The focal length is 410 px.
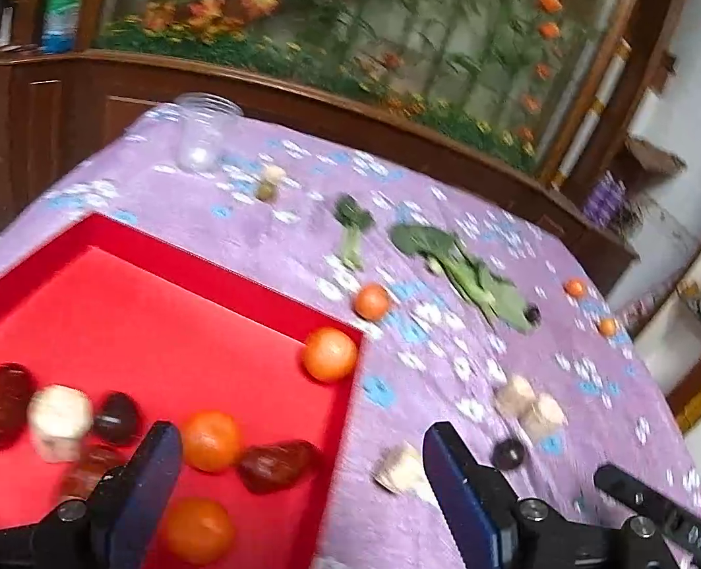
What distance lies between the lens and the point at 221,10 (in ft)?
3.430

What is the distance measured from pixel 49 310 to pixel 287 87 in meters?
1.170

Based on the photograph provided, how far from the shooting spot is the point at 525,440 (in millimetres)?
310

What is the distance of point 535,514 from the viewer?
68 millimetres

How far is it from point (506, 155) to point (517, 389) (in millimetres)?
1379

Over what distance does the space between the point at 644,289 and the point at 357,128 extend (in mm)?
1417

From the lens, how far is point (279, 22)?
111.8 centimetres

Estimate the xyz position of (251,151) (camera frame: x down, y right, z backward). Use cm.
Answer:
(-19.9, -14.2, -56.7)

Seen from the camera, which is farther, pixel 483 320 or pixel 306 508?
pixel 483 320

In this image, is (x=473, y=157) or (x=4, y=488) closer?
(x=4, y=488)

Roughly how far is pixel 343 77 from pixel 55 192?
115.6 centimetres

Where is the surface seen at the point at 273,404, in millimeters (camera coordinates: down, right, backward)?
(76, -48, -246)

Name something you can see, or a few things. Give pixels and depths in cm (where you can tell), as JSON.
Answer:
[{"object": "red tray", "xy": [55, 284], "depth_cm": 23.6}, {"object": "pale chunk", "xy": [61, 419], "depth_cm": 15.2}, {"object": "clear plastic cup", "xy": [204, 130]}]

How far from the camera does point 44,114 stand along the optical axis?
101.6 cm

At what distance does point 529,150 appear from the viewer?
57.46 inches

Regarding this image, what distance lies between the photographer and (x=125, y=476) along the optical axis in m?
0.073

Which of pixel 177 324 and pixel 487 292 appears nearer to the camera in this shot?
pixel 177 324

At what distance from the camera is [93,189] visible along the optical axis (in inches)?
13.60
